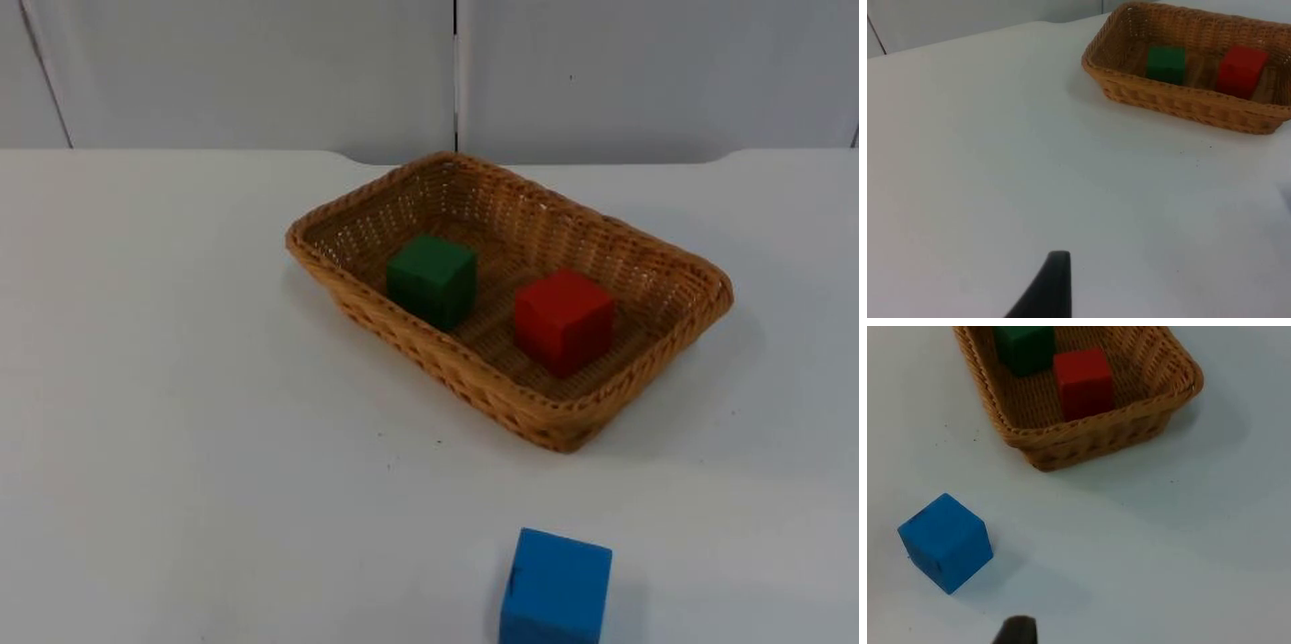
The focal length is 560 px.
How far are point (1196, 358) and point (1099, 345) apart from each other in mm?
109

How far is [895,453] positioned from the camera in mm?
555

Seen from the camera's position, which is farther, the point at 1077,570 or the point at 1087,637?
the point at 1077,570

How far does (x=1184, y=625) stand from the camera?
0.418 m

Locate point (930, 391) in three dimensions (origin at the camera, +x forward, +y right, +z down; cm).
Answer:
(61.9, -16.4, -10.4)

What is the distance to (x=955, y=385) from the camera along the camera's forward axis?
0.623 meters

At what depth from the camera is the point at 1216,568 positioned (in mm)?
450

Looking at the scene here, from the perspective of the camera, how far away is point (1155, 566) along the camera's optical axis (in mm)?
454

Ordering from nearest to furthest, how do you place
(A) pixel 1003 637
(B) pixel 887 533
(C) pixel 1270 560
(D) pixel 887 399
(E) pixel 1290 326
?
(A) pixel 1003 637, (C) pixel 1270 560, (B) pixel 887 533, (D) pixel 887 399, (E) pixel 1290 326

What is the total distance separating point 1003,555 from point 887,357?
330 mm

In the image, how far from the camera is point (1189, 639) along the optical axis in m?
0.411

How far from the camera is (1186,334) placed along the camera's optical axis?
2.177ft

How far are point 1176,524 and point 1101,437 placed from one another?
10.2 cm

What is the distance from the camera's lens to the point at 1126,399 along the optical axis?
0.577 m

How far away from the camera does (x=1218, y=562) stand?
17.85 inches

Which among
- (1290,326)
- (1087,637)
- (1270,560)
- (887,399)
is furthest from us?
(1290,326)

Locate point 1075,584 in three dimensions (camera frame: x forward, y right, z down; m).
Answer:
(0.445, -0.003, 0.080)

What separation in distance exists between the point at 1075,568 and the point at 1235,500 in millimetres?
155

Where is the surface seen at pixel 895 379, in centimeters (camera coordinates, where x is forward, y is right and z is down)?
(63.4, -20.7, -11.9)

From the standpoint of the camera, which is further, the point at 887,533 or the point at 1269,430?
the point at 1269,430

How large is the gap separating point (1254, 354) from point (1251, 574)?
0.951ft

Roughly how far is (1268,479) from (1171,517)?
0.323 ft
